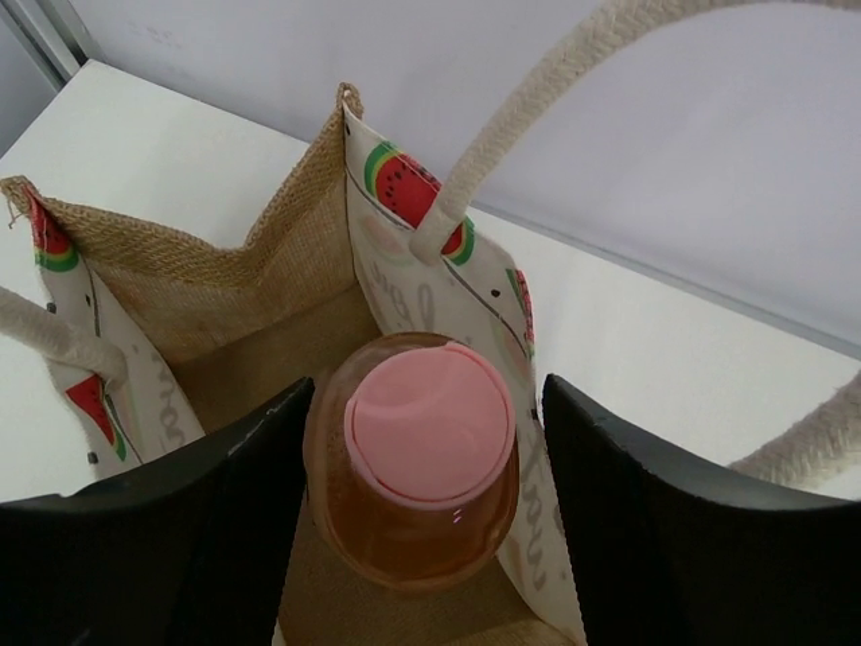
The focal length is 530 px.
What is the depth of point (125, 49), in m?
0.348
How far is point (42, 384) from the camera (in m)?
0.286
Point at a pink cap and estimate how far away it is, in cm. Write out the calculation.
Pixel: (428, 417)
Edge pixels: (346, 445), (513, 412)
Span in pixels = √((513 − 346)² + (445 − 412)²) = 170 px
Physical span ≈ 3.4 cm
Depth = focal length × physical span ÷ span in pixels = 530 × 3.4 ÷ 170 = 10.6 cm
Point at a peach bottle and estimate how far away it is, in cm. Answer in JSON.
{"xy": [410, 444], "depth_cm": 10.2}
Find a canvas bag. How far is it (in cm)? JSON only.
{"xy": [229, 316], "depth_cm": 21.9}
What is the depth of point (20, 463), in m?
0.272
